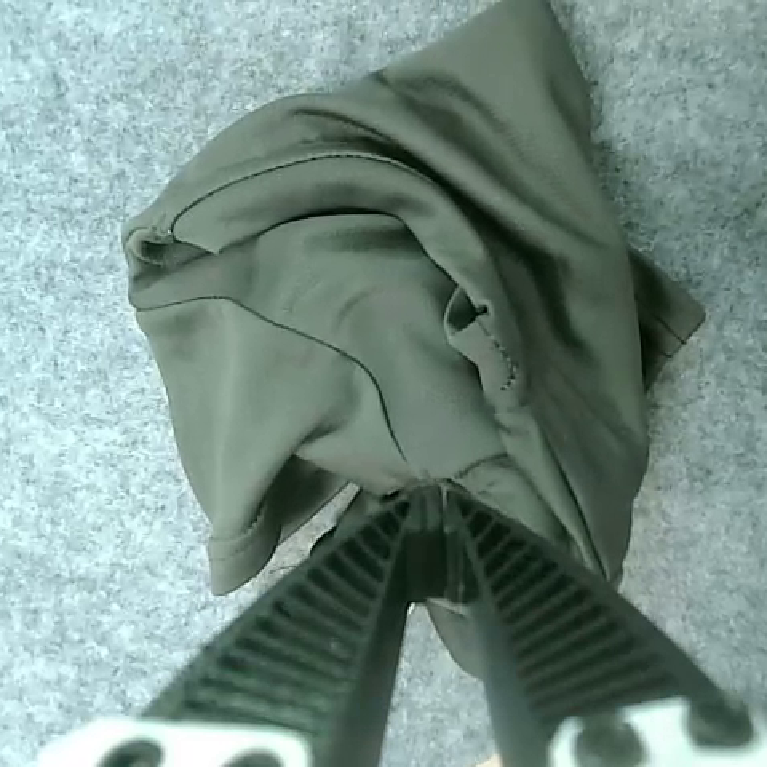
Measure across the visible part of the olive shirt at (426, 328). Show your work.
Real span ≈ 16.4 cm
Opposite edges: (169, 401), (649, 265)
Span in the image = √((649 − 169)² + (401 − 265)²) = 499 px
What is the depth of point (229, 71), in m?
0.229
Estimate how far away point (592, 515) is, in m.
0.172
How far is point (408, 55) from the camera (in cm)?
22.3
